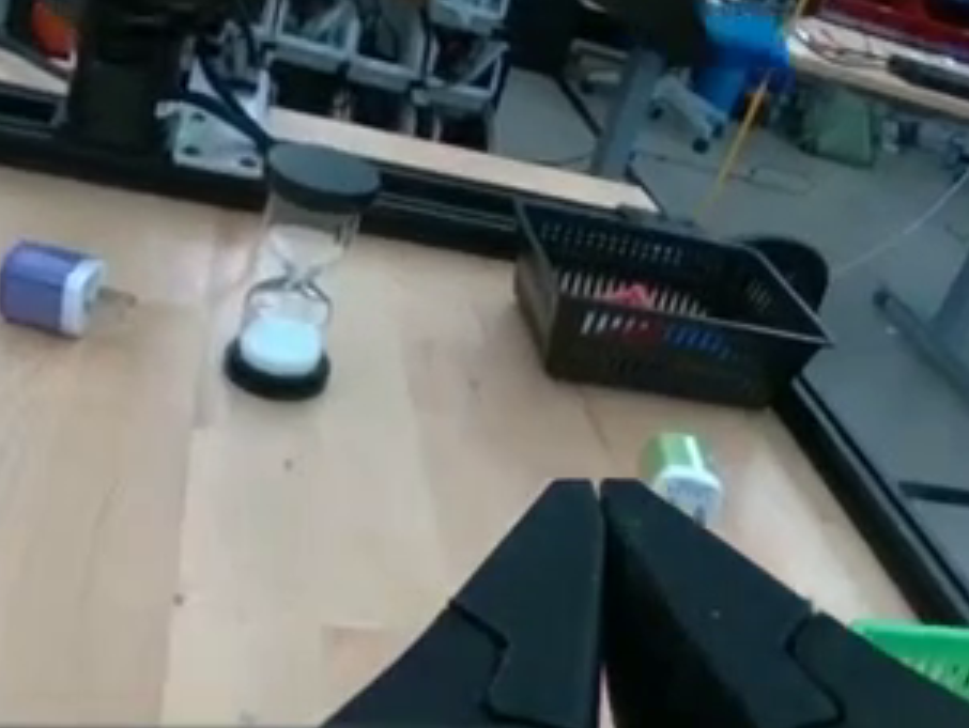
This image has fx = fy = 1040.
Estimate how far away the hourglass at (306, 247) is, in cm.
43.4
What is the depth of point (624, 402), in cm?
52.3
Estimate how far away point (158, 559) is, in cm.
34.1
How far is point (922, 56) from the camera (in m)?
2.611
